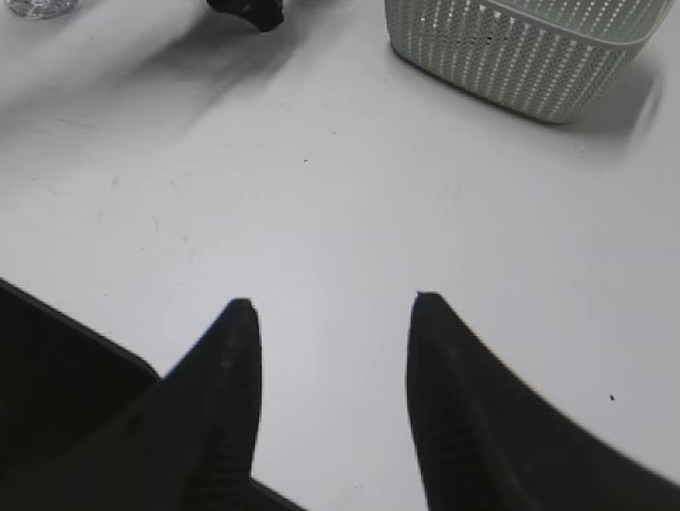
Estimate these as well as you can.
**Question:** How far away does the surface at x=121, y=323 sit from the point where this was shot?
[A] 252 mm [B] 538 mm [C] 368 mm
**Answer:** [C] 368 mm

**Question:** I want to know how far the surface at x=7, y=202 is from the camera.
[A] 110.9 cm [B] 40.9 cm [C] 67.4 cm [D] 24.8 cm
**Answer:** [B] 40.9 cm

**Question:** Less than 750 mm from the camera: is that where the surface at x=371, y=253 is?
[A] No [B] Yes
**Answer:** [B] Yes

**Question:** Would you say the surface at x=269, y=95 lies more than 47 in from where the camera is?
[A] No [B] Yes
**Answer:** [A] No

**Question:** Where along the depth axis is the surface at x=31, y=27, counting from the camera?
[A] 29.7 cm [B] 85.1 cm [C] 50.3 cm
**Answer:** [C] 50.3 cm

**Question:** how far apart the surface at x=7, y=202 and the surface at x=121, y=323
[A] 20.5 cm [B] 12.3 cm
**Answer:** [B] 12.3 cm

